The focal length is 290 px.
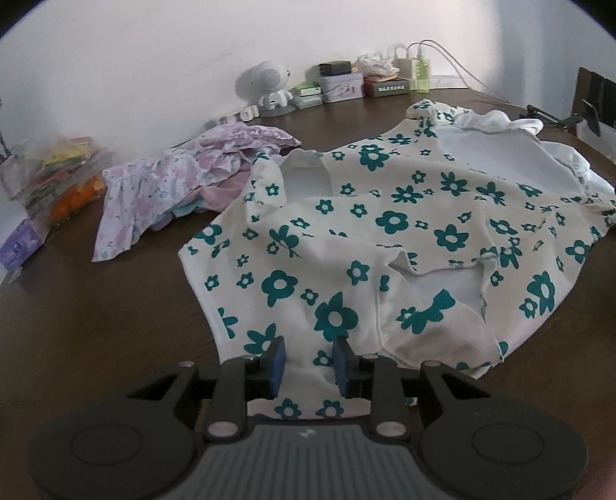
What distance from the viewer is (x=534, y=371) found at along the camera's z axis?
13.4 cm

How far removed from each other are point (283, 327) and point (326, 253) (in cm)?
5.4

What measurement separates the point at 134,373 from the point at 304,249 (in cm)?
16.7

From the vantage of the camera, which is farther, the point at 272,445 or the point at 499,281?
the point at 499,281

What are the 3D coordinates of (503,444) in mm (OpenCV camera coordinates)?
(44, 38, 45)

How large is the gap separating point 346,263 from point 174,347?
0.145m

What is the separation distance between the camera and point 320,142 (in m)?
0.403

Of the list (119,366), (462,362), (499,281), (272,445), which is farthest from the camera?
(119,366)

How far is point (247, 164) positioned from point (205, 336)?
0.783 feet

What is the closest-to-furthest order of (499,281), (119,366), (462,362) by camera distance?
(462,362) → (499,281) → (119,366)

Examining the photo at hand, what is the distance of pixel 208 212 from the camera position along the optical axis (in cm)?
31.7

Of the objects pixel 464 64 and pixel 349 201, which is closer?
pixel 349 201

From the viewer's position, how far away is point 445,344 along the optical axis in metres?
0.148

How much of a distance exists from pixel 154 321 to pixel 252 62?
2.018 ft

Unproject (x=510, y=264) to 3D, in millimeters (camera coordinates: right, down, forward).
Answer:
(150, -10, 174)

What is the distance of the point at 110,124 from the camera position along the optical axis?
0.502 m

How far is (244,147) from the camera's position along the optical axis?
33.9 centimetres

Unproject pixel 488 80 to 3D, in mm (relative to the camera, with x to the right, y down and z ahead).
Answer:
(592, -644, 627)

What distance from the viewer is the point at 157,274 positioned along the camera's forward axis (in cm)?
26.5

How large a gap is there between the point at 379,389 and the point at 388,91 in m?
0.688

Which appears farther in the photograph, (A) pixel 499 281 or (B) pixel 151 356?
(B) pixel 151 356

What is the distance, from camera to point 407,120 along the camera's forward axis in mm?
364

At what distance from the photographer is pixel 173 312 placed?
0.743ft
